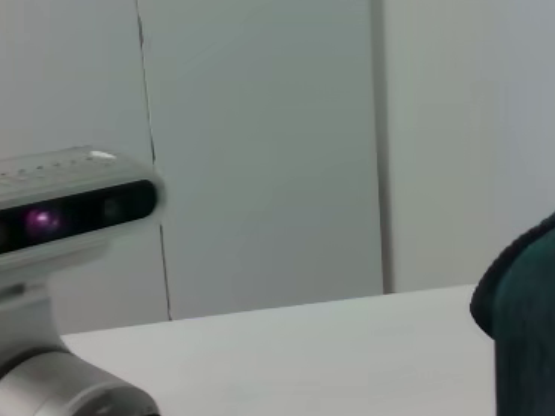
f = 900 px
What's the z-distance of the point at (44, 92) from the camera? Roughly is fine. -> The scene depth at the point at (44, 92) is 1.3 m.
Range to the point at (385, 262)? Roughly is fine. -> The camera sees the point at (385, 262) at a depth of 1.5 m.
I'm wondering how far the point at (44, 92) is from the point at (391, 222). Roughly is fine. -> From the point at (391, 222) to the point at (44, 92) it is 0.6 m.
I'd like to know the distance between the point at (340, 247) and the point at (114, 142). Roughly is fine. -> The point at (340, 247) and the point at (114, 142) are 0.4 m apart.
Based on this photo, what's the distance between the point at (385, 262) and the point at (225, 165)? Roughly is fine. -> In the real scene, the point at (385, 262) and the point at (225, 165) are separated by 0.3 m, point to point.
